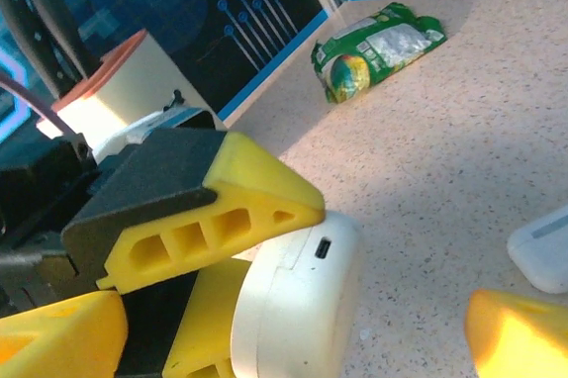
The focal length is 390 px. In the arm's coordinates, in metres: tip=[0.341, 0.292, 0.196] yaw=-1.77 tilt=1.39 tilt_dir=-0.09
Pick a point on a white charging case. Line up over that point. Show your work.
White charging case: pixel (556, 249)
Going straight down, the gripper lands at: (300, 316)
Error right in the image ≈ 0.083 m
Error up in the image ≈ 0.093 m
Image right, in the arm's axes = (cos(yaw), sin(yaw)) = (cos(-1.77), sin(-1.77)) = (-0.198, -0.980)
Image up, in the arm's axes = (-sin(yaw), cos(yaw)) = (0.980, -0.198)
Move = error right * image right + error up * image up = 0.083 * (-0.198, -0.980) + 0.093 * (0.980, -0.198) = (0.075, -0.100) m
Target = tip + move = (0.341, 0.292) + (0.075, -0.100) = (0.416, 0.192) m
Length of the move = sqrt(0.075^2 + (-0.100)^2) = 0.125 m
Lined up before the move (within 0.02 m)? 0.125 >= 0.02, so no
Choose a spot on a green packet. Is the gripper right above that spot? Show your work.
Green packet: pixel (384, 42)
Going straight down, the gripper lands at: (300, 316)
Error right in the image ≈ 0.050 m
Error up in the image ≈ 0.417 m
Image right, in the arm's axes = (cos(yaw), sin(yaw)) = (cos(-1.77), sin(-1.77)) = (-0.198, -0.980)
Image up, in the arm's axes = (-sin(yaw), cos(yaw)) = (0.980, -0.198)
Move = error right * image right + error up * image up = 0.050 * (-0.198, -0.980) + 0.417 * (0.980, -0.198) = (0.399, -0.132) m
Target = tip + move = (0.341, 0.292) + (0.399, -0.132) = (0.740, 0.160) m
Length of the move = sqrt(0.399^2 + (-0.132)^2) = 0.420 m
Lined up (within 0.02 m)? 0.420 >= 0.02, so no
